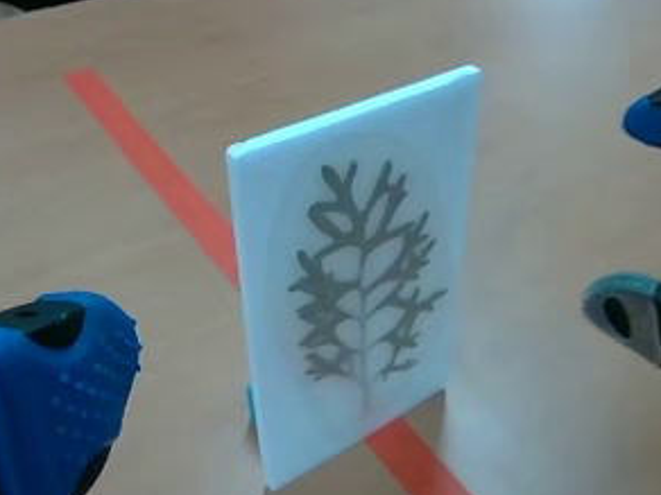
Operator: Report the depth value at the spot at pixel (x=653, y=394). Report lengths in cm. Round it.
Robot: Approx. 38 cm
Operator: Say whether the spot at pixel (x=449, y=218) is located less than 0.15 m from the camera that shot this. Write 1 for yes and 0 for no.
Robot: 0
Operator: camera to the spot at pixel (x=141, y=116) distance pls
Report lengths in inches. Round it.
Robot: Approx. 22 in
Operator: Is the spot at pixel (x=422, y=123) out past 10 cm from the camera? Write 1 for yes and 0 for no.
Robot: 1
